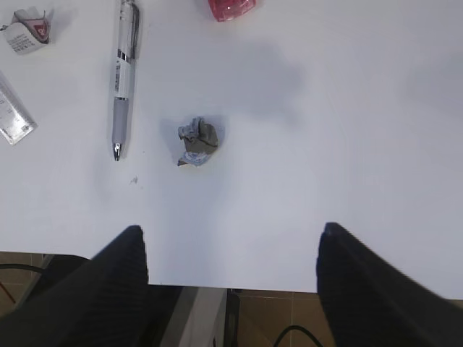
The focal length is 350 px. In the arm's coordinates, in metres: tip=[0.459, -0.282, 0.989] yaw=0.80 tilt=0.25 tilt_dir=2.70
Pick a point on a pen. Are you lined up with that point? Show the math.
Pen: pixel (129, 19)
Going straight down, the gripper lands at: (243, 146)
Error right in the picture ≈ -0.097 m
Error up in the picture ≈ 0.107 m
Picture right, in the arm's axes = (cos(yaw), sin(yaw)) = (cos(0.80), sin(0.80)) = (0.697, 0.717)
Picture up, in the arm's axes = (-sin(yaw), cos(yaw)) = (-0.717, 0.697)
Move = error right · picture right + error up · picture up = -0.097 · (0.697, 0.717) + 0.107 · (-0.717, 0.697) = (-0.144, 0.005) m
New position = tip + move = (0.459, -0.282) + (-0.144, 0.005) = (0.315, -0.277) m
Distance to move = √((-0.144)² + 0.005²) = 0.144 m
Lined up (within 0.02 m)? 0.144 ≥ 0.02, so no
